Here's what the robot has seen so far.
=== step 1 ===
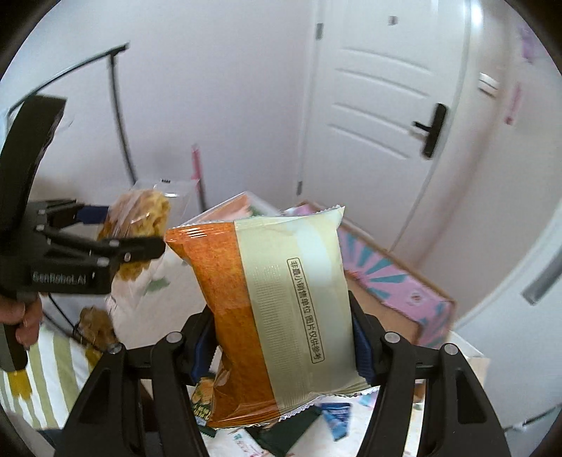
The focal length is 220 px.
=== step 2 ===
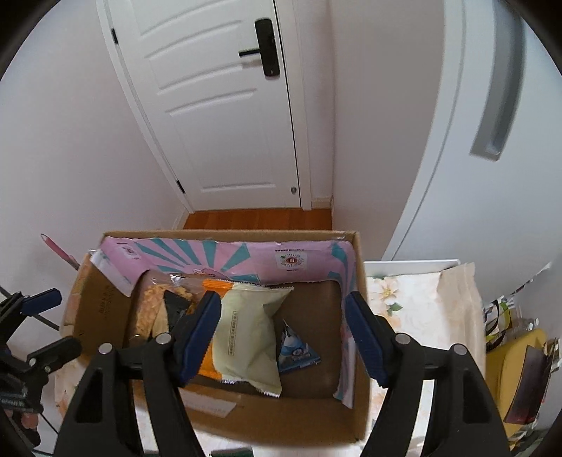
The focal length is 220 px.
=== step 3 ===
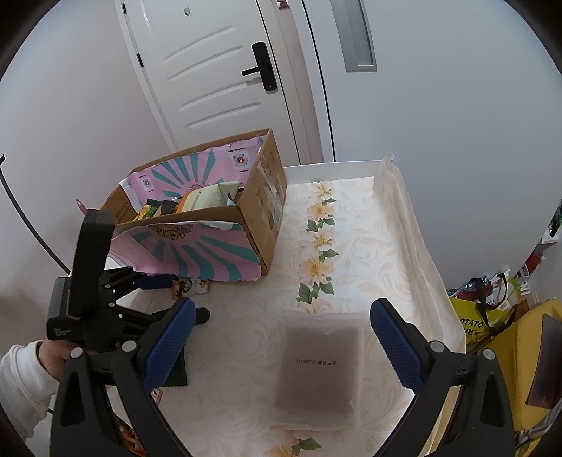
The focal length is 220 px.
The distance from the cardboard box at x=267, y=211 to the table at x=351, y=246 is 103 millimetres.
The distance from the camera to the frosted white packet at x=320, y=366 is 129 millimetres.
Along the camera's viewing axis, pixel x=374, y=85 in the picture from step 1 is 764 millimetres out.
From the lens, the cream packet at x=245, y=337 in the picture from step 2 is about 183 millimetres away.
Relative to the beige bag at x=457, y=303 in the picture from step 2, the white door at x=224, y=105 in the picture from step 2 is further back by 629 millimetres.
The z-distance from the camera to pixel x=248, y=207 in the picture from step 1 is 500 millimetres.
